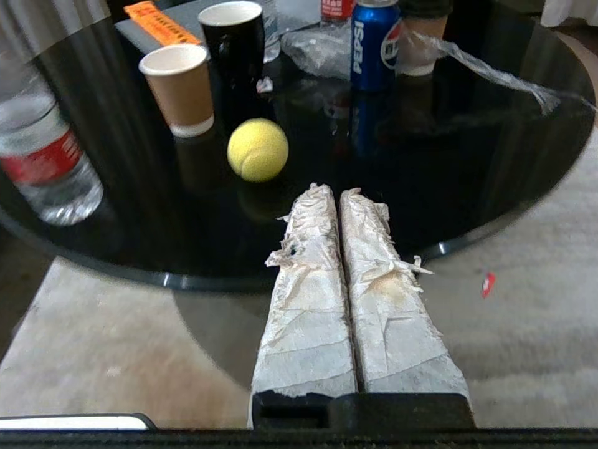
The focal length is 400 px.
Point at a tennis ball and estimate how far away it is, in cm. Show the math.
Position in the image: (259, 144)
Edges: (257, 118), (257, 181)
Span in pixels = 181 - 118 = 63 px
Actual span ≈ 6.6 cm
Depth = focal length × actual span / span in pixels = 400 × 6.6 / 63 = 41.9 cm
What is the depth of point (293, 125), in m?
0.53
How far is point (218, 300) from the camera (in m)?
0.85
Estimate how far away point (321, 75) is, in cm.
60.8
